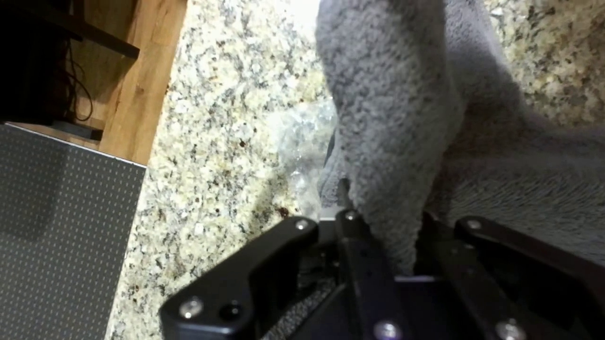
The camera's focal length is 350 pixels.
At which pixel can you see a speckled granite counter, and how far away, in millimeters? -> (221, 142), 297 millimeters
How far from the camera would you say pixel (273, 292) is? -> 113 millimeters
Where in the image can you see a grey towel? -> (390, 104)
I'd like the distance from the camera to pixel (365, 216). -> 120 millimeters
